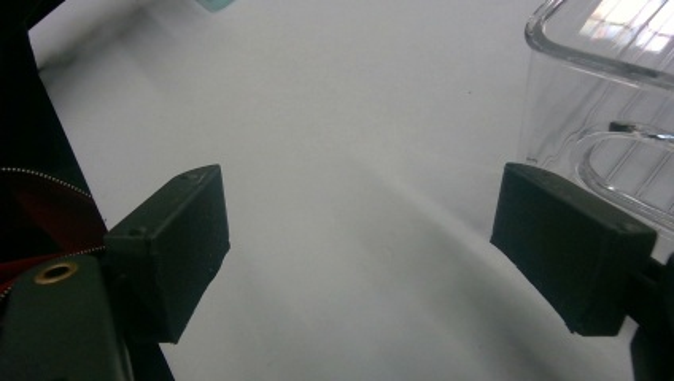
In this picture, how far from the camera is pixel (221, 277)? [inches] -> Pixel (221, 277) lies at roughly 6.5 inches from the camera.
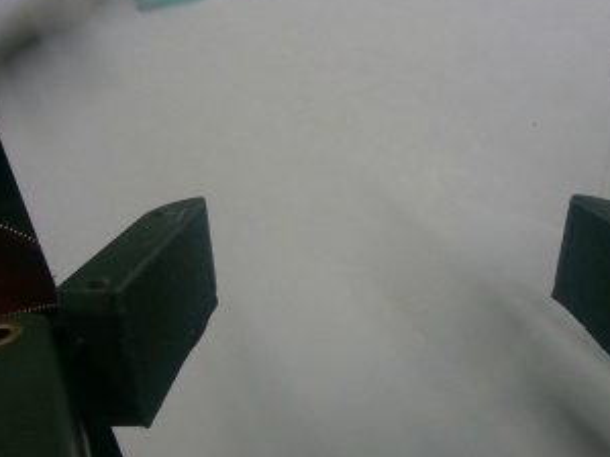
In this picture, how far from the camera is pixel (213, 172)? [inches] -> Pixel (213, 172) lies at roughly 8.5 inches from the camera.
